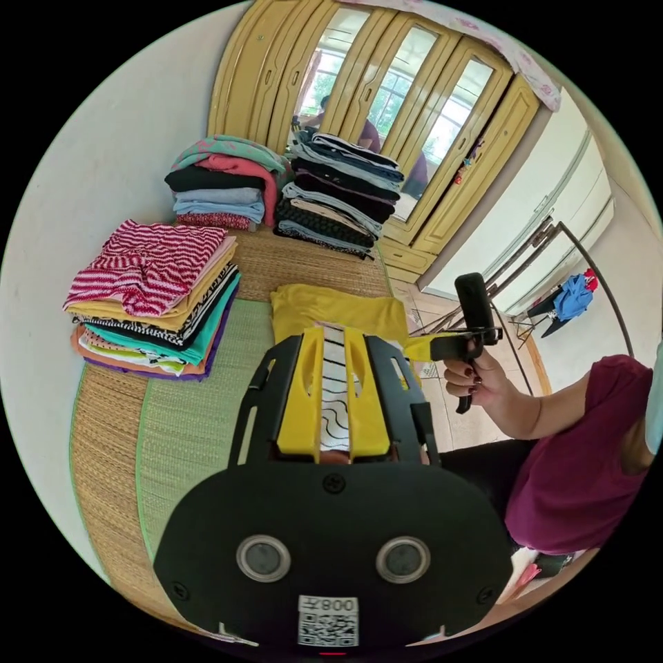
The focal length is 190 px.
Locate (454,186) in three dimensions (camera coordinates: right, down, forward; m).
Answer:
(1.201, -1.499, 1.338)

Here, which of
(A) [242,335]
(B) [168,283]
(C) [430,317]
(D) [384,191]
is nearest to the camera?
(B) [168,283]

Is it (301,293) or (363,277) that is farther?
(363,277)

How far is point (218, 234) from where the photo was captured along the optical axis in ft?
1.873

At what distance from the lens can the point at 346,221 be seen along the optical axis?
1.017 meters

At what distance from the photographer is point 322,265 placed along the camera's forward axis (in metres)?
1.058

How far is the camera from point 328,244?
1.118m

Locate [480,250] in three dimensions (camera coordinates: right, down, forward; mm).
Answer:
(1965, -1170, 2000)

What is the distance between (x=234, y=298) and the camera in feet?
2.632

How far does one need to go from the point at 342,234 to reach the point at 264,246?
1.522ft

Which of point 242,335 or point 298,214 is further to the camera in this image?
point 298,214

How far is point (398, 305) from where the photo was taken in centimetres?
92.1

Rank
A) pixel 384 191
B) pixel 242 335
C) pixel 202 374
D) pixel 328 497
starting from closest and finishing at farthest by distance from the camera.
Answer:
pixel 328 497 < pixel 202 374 < pixel 242 335 < pixel 384 191

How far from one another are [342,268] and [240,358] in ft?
2.475

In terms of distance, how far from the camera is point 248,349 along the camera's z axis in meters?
0.710

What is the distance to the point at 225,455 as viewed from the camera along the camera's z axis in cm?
50.8

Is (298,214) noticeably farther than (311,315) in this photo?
Yes

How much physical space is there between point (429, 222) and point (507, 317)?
389.4cm

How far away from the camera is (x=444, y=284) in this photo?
8.490 ft

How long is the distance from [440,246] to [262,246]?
2.211 metres

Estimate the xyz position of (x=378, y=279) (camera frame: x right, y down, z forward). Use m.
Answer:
(0.270, -0.353, 1.122)

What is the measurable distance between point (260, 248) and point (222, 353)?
65.6 centimetres

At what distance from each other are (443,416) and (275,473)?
2.264 metres
